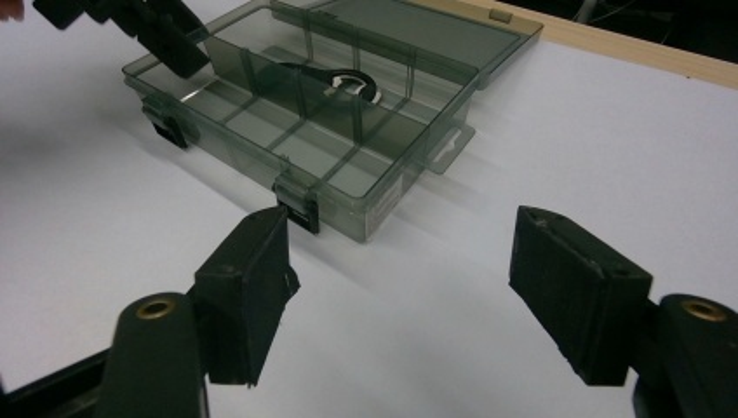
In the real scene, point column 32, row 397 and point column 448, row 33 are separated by 14.2 inches, point to point.
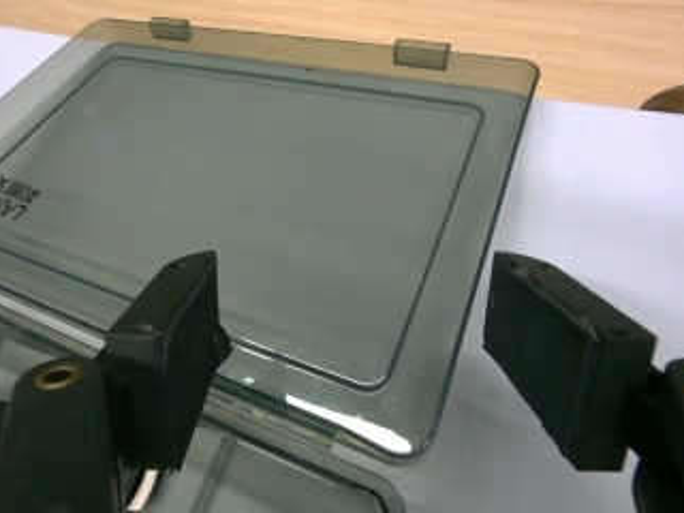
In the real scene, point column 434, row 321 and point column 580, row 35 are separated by 6.1 inches, point to point.
